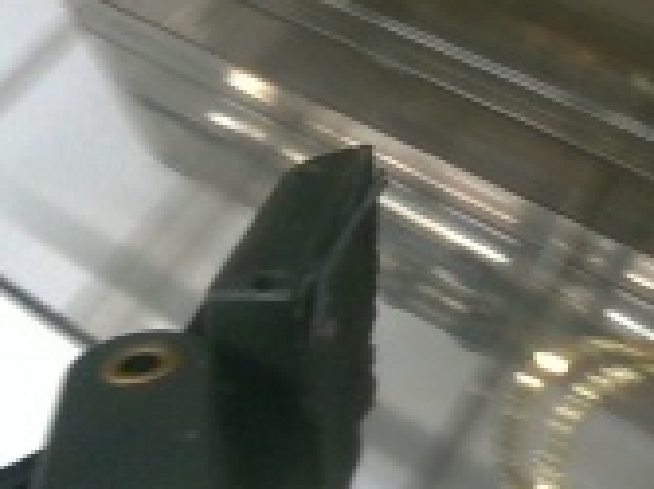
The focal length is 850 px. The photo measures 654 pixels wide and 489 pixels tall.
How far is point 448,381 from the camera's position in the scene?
23.6 centimetres

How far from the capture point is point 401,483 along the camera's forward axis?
22.5cm

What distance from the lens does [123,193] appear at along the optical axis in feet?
0.956

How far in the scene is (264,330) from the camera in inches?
2.97

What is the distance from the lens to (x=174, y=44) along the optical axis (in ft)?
0.826

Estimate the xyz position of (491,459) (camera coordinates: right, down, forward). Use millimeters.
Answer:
(43, 56, 223)

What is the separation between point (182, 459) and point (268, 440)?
0.061 feet

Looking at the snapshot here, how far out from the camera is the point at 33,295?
0.278 metres

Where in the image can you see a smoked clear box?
(589, 76)

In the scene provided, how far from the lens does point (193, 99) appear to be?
0.274 metres

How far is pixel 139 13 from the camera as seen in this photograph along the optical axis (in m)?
0.243

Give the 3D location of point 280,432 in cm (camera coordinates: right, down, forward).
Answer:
(-0.4, 1.7, 8.0)
